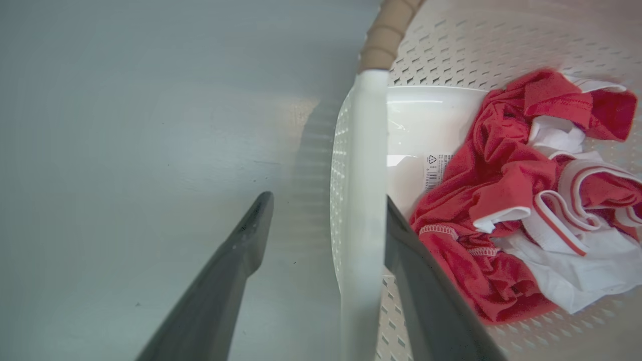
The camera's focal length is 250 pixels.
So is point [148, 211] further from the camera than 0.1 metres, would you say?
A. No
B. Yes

B

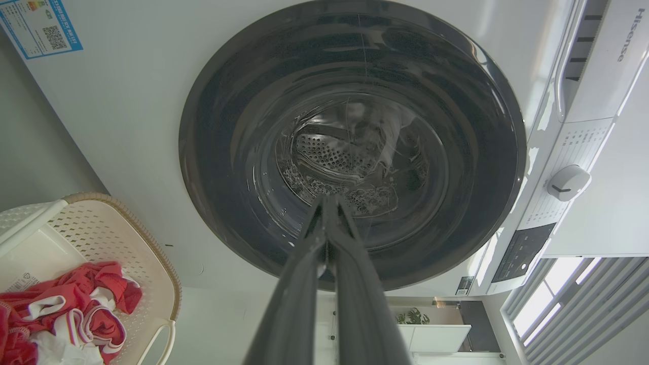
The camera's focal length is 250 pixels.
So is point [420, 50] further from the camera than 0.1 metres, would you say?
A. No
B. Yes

B

